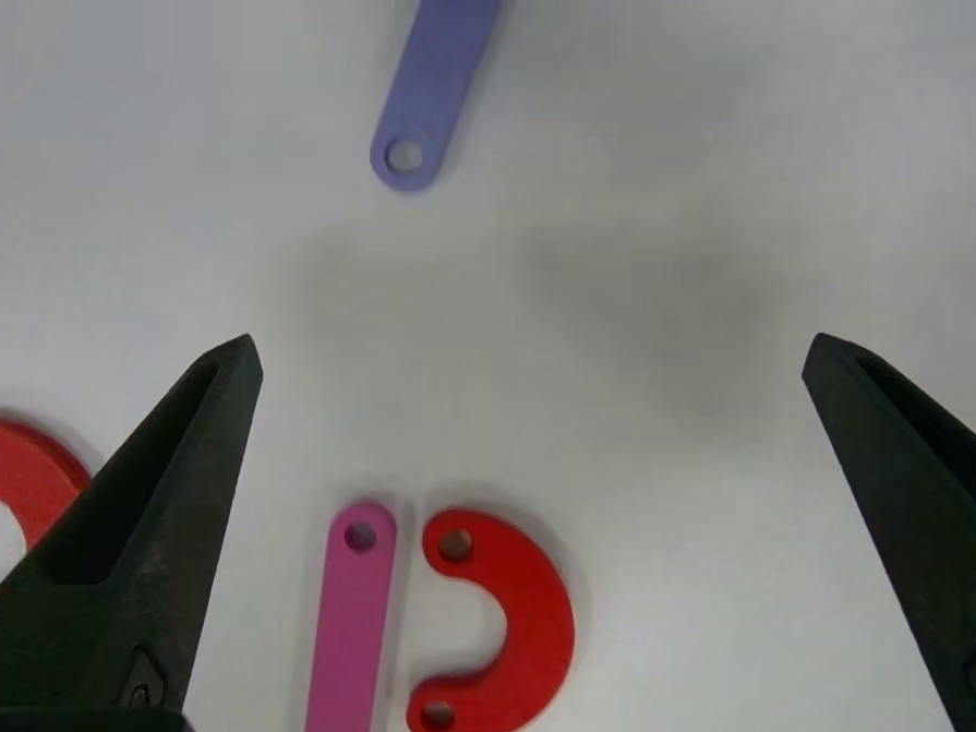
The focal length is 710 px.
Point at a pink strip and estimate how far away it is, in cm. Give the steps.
Location: (358, 565)
Edge pixels: (316, 633), (382, 641)
Size in the image = √((382 − 316)² + (641 − 633)²) = 66 px
Physical size ≈ 1.9 cm
Depth = focal length × physical size ÷ size in the image = 710 × 1.9 ÷ 66 = 20.4 cm
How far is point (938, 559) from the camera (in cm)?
8.7
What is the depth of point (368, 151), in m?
0.189
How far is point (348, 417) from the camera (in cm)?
19.6
